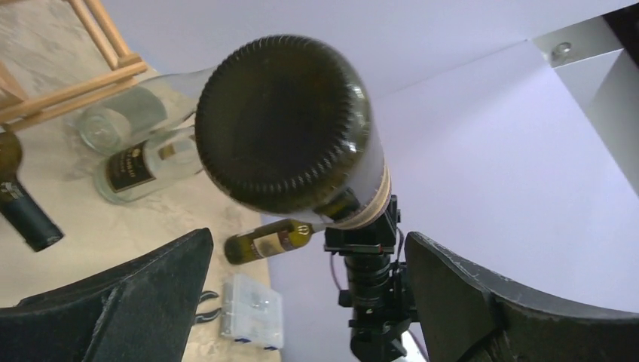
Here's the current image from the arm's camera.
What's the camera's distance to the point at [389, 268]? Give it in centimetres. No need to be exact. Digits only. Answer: 42
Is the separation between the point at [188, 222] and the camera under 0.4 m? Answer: no
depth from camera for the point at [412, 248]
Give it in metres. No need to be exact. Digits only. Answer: 0.14
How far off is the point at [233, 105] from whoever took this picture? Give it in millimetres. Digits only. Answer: 117
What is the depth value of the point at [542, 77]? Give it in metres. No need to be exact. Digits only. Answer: 0.89
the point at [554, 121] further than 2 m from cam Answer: no
